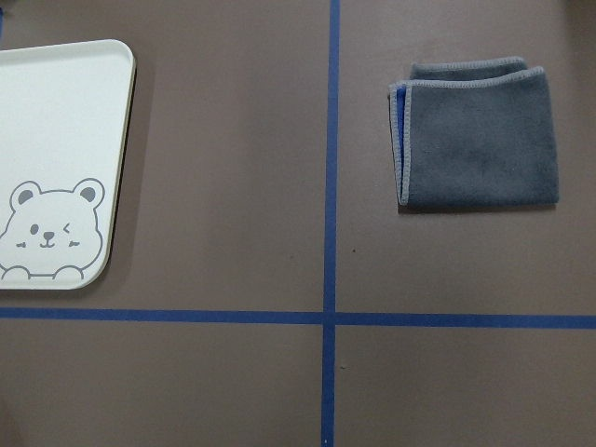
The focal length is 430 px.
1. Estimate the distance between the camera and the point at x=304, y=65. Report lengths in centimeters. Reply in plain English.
In this image, the depth of the point at x=304, y=65 is roughly 42.3 cm.
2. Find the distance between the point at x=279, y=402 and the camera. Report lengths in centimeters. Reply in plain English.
Measured from the camera, the point at x=279, y=402 is 34.5 cm away.
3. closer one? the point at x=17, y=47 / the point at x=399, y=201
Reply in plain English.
Between the point at x=17, y=47 and the point at x=399, y=201, the one that comes first in depth is the point at x=399, y=201.
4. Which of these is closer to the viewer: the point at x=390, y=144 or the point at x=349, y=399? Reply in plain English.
Of the point at x=390, y=144 and the point at x=349, y=399, nearest the camera position is the point at x=349, y=399.
